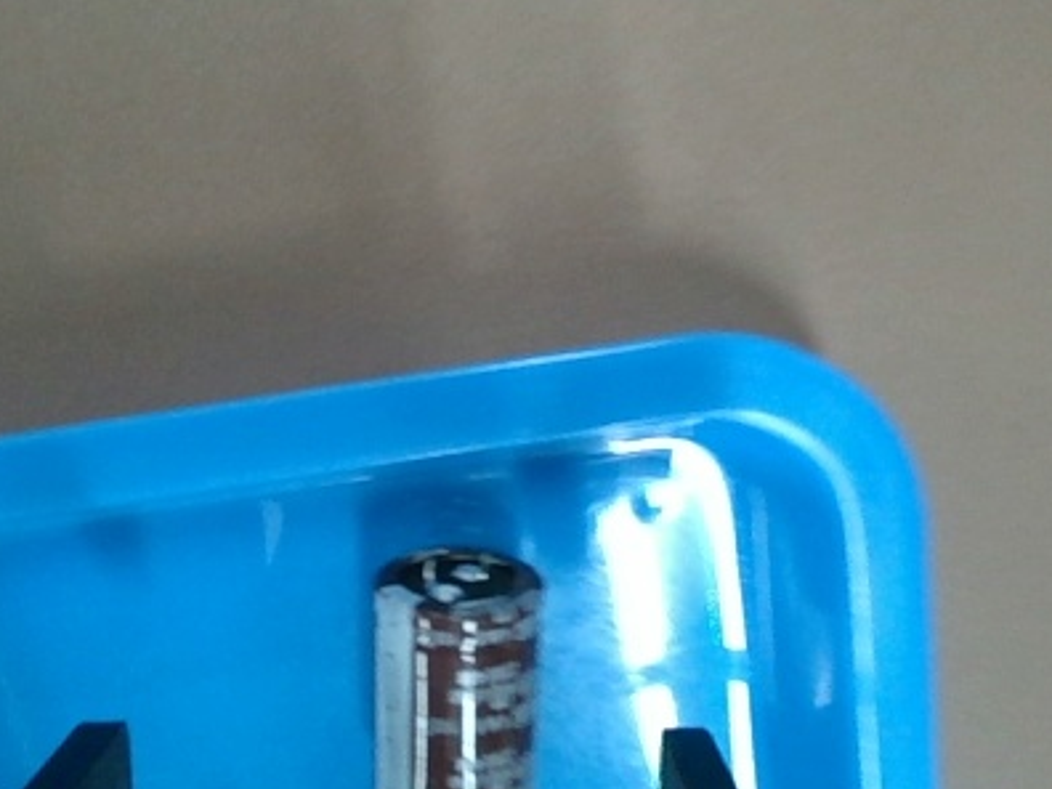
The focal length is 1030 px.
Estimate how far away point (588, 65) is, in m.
0.179
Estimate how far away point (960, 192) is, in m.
0.184
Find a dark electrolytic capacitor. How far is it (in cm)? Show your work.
Pixel: (458, 609)
Edges: (378, 698), (535, 698)
Apparent size = 535 − 378 = 157 px
Actual size ≈ 2.7 cm
Distance = focal length × actual size / apparent size = 1030 × 2.7 / 157 = 17.7 cm
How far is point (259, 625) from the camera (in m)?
0.200
